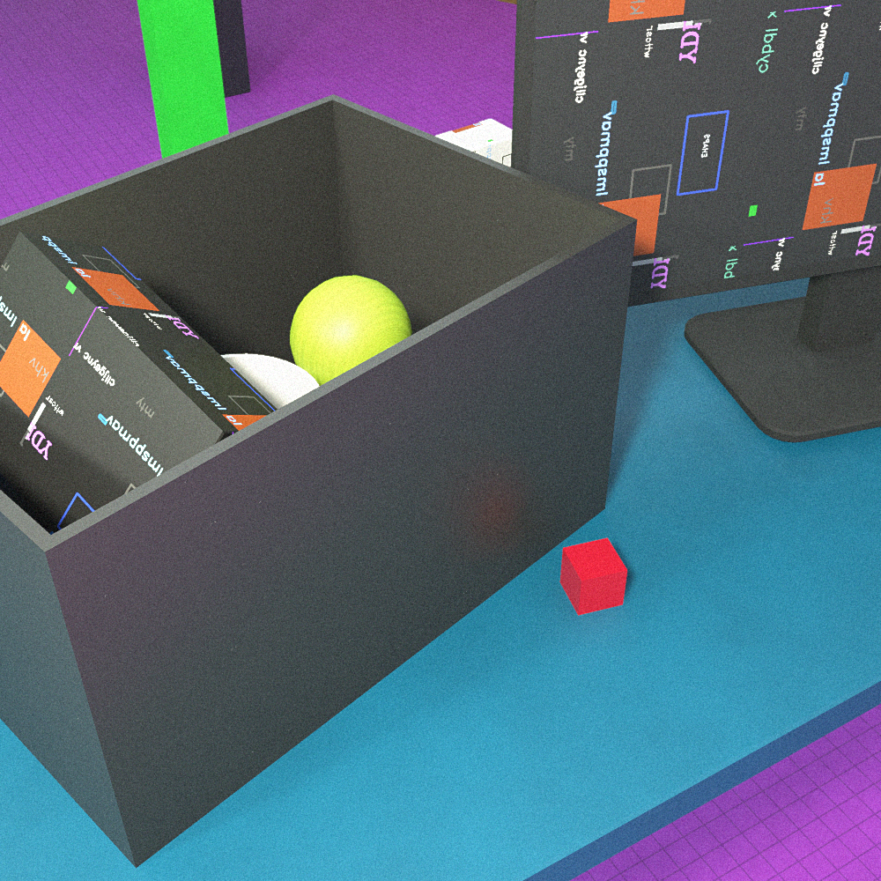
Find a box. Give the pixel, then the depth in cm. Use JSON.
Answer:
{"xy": [101, 381], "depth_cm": 55.7}

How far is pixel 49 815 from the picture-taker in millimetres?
623

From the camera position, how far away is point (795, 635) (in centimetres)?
72.1

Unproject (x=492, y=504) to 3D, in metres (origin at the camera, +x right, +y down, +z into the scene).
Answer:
(0.030, 0.038, 0.697)

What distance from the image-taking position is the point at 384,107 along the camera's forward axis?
3.582 metres

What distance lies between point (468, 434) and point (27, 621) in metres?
0.245

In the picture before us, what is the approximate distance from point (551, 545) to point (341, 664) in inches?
7.30

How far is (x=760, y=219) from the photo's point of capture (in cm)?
83.4

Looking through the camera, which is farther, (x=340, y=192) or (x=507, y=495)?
(x=340, y=192)

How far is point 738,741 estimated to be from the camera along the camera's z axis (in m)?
0.660

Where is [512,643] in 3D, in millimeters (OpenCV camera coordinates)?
(43, 122, 716)

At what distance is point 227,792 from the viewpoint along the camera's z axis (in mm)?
629

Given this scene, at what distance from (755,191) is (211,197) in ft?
1.210

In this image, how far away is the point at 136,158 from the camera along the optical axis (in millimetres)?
3308

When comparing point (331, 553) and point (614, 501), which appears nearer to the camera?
point (331, 553)

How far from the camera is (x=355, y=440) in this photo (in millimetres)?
575

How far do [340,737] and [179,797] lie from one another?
10.0 cm
